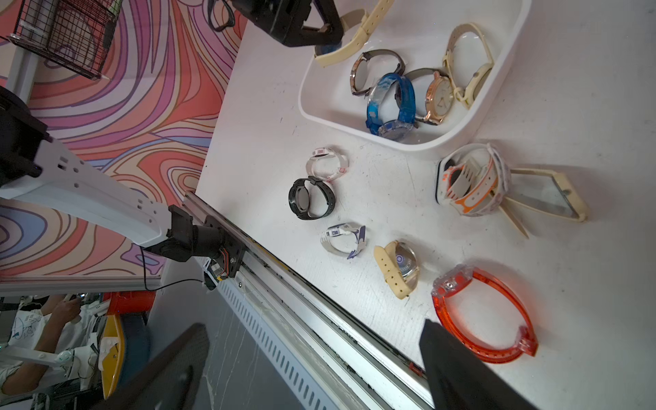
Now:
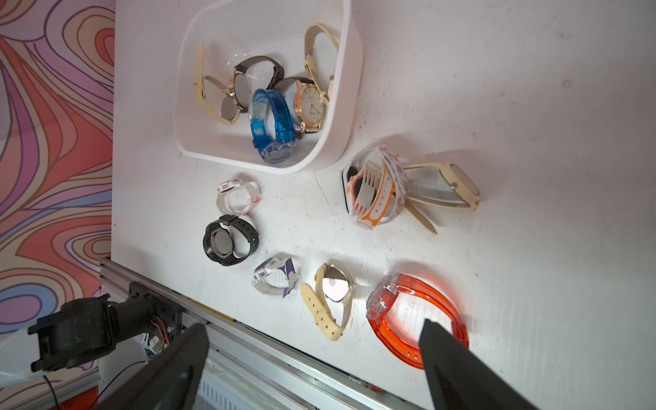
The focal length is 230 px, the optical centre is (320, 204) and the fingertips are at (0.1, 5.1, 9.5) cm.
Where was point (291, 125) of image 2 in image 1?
[414, 111]
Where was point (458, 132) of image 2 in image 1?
[581, 150]
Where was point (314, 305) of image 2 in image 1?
[386, 265]
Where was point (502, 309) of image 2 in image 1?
[583, 332]
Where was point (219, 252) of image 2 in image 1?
[299, 205]
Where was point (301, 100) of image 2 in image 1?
[434, 91]
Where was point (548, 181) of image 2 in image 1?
out of view
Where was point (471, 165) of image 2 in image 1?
[585, 184]
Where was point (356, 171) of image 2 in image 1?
[455, 164]
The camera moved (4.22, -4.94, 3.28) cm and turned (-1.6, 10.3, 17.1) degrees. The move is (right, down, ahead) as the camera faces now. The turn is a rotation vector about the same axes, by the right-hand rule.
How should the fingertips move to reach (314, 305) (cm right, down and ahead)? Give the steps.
In image 1: (386, 265)
Lens distortion: small
With the camera's turn undone = (386, 265) rotated by (1.6, -10.3, -17.1) degrees = (357, 241)
Disparity in y = 241 - 305 = -64 px
Pixels from centre = 241 - 204 = 37 px
Depth = (focal length · move down - pixels from centre · move ahead) / disparity = (230 · (-4.94) - 37 · 3.28) / (-64) = (-1136.2 - 121.36) / (-64) = -1257.56 / (-64) = 19.6 cm
Right of the camera ≈ -0.5 cm
Down from the camera ≈ 8.1 cm
From the fingertips = (right, down, depth) - fingertips = (-0.5, 8.1, 19.6) - (0.1, 5.1, 9.5) = (-0.6, 3.0, 10.1) cm
Between the fingers? no
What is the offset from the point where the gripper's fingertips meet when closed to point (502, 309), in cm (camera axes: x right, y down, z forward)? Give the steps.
In image 1: (583, 332)
Lens distortion: small
With the camera's turn undone = (583, 332) rotated by (1.6, -10.3, -17.1) degrees = (521, 241)
Disparity in y = 241 - 309 = -68 px
Pixels from centre = 241 - 204 = 37 px
Depth = (focal length · move down - pixels from centre · move ahead) / disparity = (230 · (-4.94) - 37 · 3.28) / (-68) = (-1136.2 - 121.36) / (-68) = -1257.56 / (-68) = 18.5 cm
Right of the camera ≈ 14.7 cm
Down from the camera ≈ 7.9 cm
From the fingertips = (right, down, depth) - fingertips = (14.7, 7.9, 18.5) - (0.1, 5.1, 9.5) = (14.6, 2.8, 9.0) cm
Between the fingers? no
